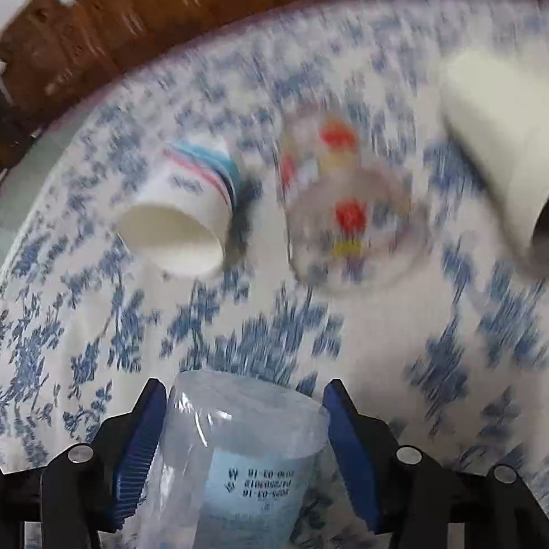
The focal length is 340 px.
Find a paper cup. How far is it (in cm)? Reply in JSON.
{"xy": [176, 224], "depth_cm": 19.8}
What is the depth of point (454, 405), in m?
0.13
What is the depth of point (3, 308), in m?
0.36
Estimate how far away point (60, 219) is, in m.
0.39
